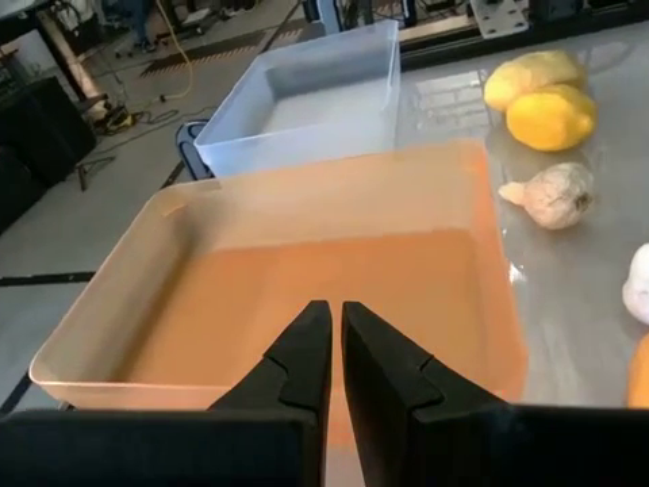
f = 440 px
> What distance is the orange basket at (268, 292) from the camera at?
Looks like 32.3 centimeters.
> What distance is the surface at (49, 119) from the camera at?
Looks like 286.9 centimeters.
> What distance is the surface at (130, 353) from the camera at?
Looks like 30.0 centimeters.
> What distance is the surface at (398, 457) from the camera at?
Looks like 6.4 centimeters.
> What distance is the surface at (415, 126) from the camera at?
Looks like 45.8 centimeters.
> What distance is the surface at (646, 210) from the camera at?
Looks like 29.2 centimeters.
